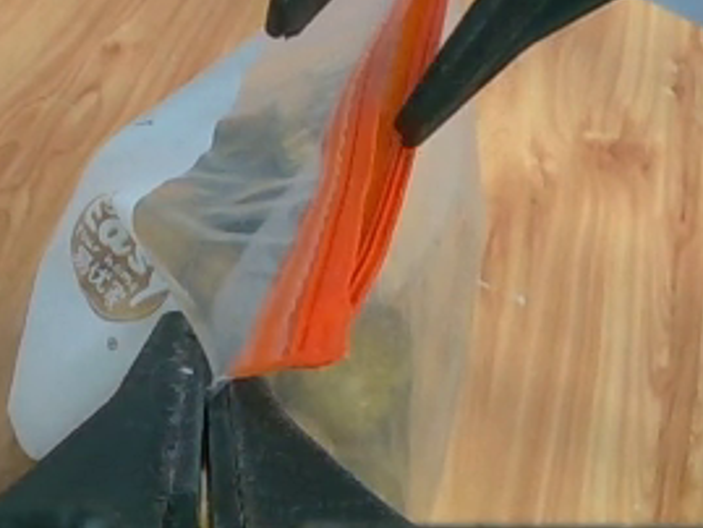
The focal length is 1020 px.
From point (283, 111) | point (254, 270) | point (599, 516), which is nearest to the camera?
point (254, 270)

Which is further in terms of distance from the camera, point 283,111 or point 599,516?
point 599,516

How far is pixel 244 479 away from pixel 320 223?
6.8cm

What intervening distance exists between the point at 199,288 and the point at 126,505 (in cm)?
7.1

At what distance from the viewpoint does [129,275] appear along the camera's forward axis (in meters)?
0.16

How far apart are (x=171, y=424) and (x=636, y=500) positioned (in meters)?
0.37

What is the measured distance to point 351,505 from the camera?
0.279 ft

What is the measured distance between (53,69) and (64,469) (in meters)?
0.40

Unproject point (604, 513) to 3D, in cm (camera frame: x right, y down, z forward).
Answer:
(10.0, 9.9, 43.0)

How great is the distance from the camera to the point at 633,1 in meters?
0.67

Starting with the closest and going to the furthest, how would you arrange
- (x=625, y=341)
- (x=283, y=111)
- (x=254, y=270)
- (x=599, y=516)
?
(x=254, y=270), (x=283, y=111), (x=599, y=516), (x=625, y=341)

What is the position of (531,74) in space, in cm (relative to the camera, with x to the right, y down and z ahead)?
(9.9, -10.7, 58.7)

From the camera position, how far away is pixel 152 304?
15.5 centimetres

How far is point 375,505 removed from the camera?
0.08 metres

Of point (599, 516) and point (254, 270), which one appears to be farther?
point (599, 516)

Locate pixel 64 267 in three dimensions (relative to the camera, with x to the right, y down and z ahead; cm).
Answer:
(-4.9, 0.1, 17.0)

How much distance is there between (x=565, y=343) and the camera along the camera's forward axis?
0.48m

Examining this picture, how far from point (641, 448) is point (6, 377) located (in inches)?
10.50

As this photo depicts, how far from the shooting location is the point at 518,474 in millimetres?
425

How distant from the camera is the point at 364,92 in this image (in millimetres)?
169

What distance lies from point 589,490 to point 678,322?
0.380 ft

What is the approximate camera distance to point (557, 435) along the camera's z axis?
0.44 metres
